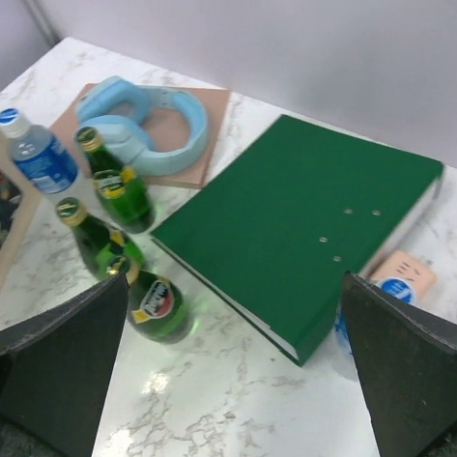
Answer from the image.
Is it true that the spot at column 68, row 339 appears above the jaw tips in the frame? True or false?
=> false
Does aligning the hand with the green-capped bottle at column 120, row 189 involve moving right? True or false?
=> false
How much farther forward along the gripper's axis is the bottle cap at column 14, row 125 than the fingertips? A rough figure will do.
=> approx. 294 millimeters
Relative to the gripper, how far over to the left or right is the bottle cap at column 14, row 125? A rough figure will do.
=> left: 253 millimeters
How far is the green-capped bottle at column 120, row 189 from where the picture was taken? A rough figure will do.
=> approx. 490 millimeters
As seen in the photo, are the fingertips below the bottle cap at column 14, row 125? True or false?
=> true
